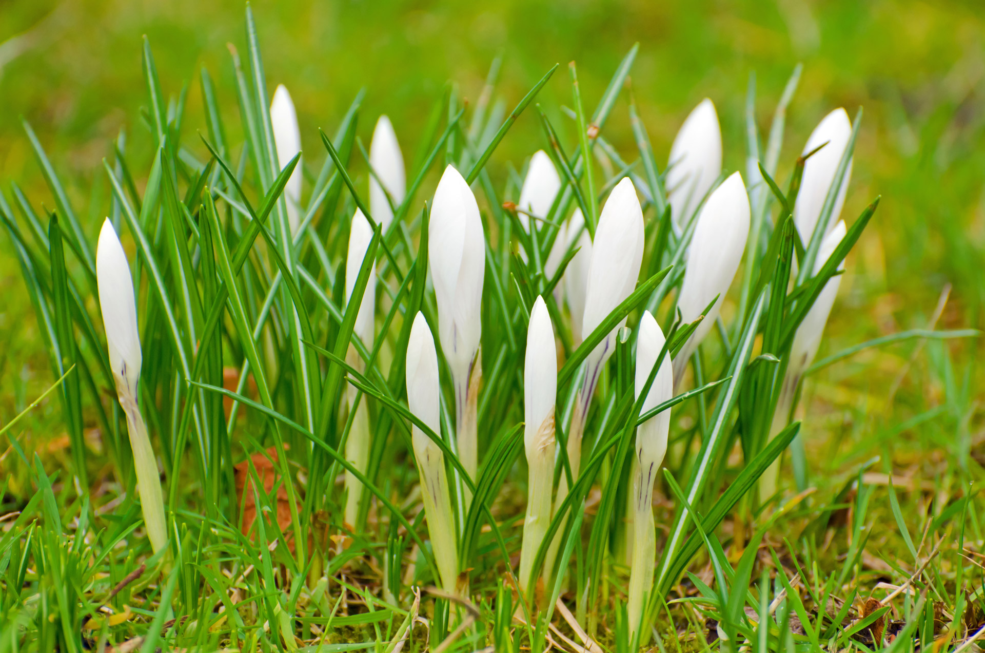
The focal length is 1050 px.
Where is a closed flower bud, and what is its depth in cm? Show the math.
Pixel: (128, 376)
Edge pixels: (104, 222), (158, 551)
Size in the image = √((158 − 104)² + (551 − 222)²) = 333 px
Physical size ≈ 8.2 cm
Depth = focal length × physical size ÷ size in the image = 1050 × 8.2 ÷ 333 = 25.9 cm
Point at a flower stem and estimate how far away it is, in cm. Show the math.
Pixel: (538, 499)
Edge pixels: (524, 592), (552, 413)
Size in the image = √((552 − 524)² + (592 − 413)²) = 181 px
Physical size ≈ 4.4 cm
Depth = focal length × physical size ÷ size in the image = 1050 × 4.4 ÷ 181 = 25.5 cm
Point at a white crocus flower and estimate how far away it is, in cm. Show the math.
Pixel: (600, 302)
Edge pixels: (550, 568), (629, 180)
Size in the image = √((629 − 550)² + (568 − 180)²) = 396 px
Physical size ≈ 9.0 cm
Depth = focal length × physical size ÷ size in the image = 1050 × 9.0 ÷ 396 = 23.9 cm
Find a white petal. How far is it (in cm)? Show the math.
Pixel: (457, 268)
Edge pixels: (453, 168), (461, 375)
Size in the image = √((461 − 453)² + (375 − 168)²) = 207 px
Physical size ≈ 4.8 cm
Depth = focal length × physical size ÷ size in the image = 1050 × 4.8 ÷ 207 = 24.3 cm
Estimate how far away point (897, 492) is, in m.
0.339
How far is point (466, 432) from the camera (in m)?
0.262
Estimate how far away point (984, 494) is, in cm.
32.6
